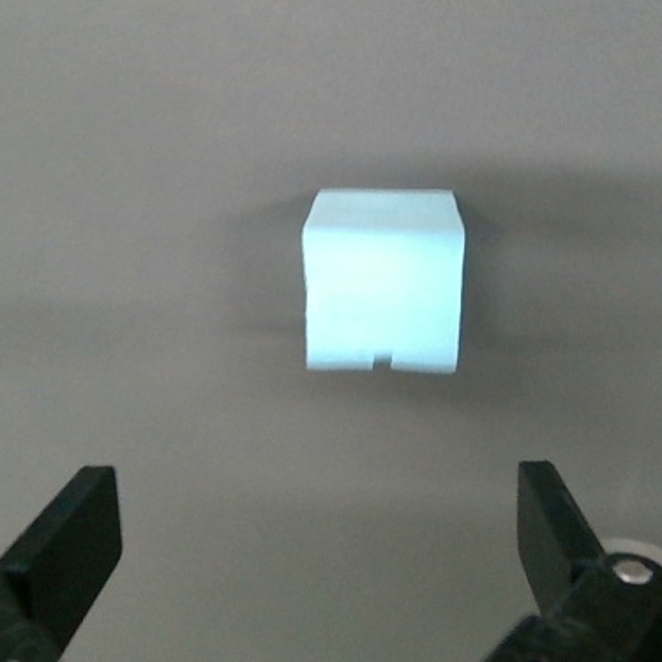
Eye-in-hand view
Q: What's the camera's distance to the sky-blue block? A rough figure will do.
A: 253 mm
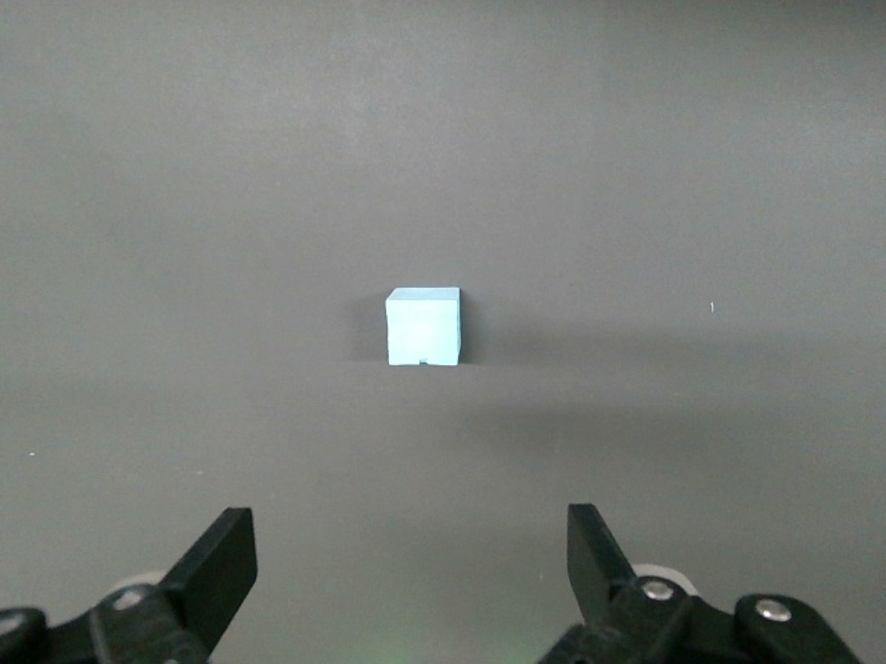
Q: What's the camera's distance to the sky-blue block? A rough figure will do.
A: 459 mm
